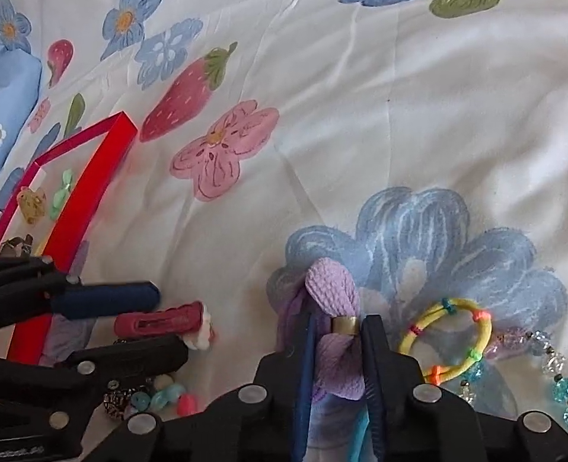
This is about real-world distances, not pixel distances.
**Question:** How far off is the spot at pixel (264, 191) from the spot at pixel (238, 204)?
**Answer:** 1.6 cm

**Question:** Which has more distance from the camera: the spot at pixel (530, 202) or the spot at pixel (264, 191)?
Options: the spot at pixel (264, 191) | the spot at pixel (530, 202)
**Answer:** the spot at pixel (264, 191)

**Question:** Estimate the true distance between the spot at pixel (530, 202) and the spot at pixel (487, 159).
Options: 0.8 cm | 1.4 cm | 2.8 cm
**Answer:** 2.8 cm

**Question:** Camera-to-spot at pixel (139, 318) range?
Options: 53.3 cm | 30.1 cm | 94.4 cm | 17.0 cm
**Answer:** 17.0 cm

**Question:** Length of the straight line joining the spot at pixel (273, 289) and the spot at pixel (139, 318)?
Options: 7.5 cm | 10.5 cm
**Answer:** 7.5 cm

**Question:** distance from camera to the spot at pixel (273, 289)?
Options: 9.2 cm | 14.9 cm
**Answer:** 14.9 cm

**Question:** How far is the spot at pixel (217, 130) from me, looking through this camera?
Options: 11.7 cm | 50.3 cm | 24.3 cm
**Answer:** 24.3 cm

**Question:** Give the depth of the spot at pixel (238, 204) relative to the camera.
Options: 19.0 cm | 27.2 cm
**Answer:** 19.0 cm

